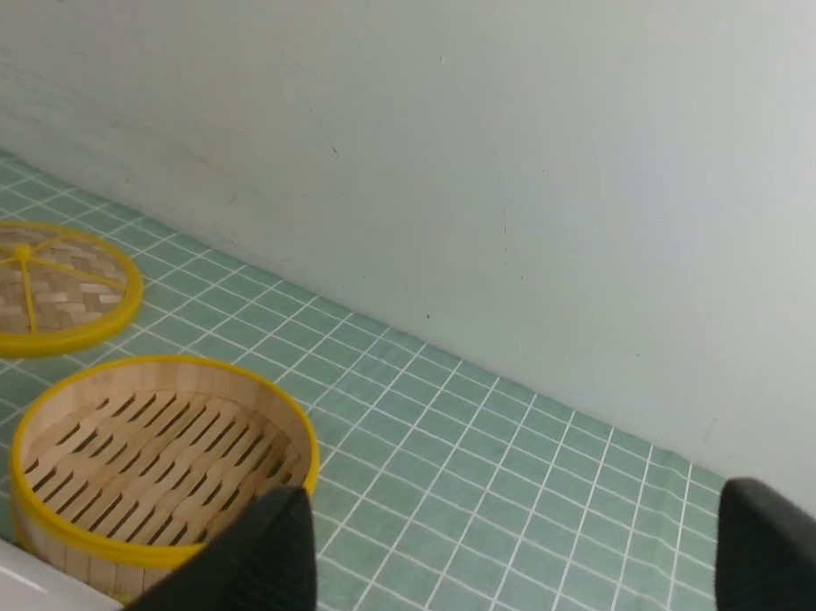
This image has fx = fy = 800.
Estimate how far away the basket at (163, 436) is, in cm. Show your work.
Actual size ≈ 23.3 cm
Opposite edges: (18, 537), (272, 385)
Size in pixels = sqrt((272 - 18)^2 + (537 - 385)^2) = 296 px
Distance from the camera = focal length * actual size / size in pixels = 800 * 23.3 / 296 = 63.0 cm
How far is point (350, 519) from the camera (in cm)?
71.1
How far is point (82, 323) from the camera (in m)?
0.800
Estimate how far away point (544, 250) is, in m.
0.832
